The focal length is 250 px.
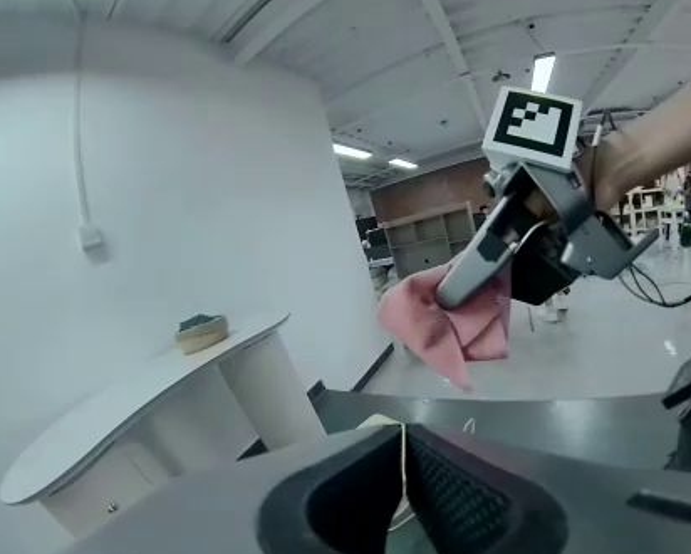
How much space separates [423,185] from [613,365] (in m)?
4.96

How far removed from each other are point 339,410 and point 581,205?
1681 mm

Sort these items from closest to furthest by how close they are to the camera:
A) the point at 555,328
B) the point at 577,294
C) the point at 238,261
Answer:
1. the point at 238,261
2. the point at 555,328
3. the point at 577,294

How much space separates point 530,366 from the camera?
160.1 cm

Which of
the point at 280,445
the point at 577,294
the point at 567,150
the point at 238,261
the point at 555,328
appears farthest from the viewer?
the point at 577,294

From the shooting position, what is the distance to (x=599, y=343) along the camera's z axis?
4.697 ft

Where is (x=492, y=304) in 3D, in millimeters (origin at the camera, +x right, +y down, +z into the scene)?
(124, 23, 189)

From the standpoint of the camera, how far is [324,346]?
1.93m

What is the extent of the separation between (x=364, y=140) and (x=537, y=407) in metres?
4.67

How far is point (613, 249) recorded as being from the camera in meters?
0.12

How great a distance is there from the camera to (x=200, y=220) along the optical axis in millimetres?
1346

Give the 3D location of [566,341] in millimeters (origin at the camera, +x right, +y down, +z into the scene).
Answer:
(1953, 562, 1663)

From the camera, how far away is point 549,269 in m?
0.17

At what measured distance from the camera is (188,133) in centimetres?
131.8

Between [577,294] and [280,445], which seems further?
[577,294]

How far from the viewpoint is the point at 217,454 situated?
1.13 metres

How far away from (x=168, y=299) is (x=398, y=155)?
5.21m

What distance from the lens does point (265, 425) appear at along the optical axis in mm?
989

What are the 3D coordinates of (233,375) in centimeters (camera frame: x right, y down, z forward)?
(-45.6, 38.0, 95.1)

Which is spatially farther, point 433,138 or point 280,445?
point 433,138

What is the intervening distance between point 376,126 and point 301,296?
3364mm

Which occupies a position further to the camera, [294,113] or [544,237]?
[294,113]

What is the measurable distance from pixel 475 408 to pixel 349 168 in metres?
4.96
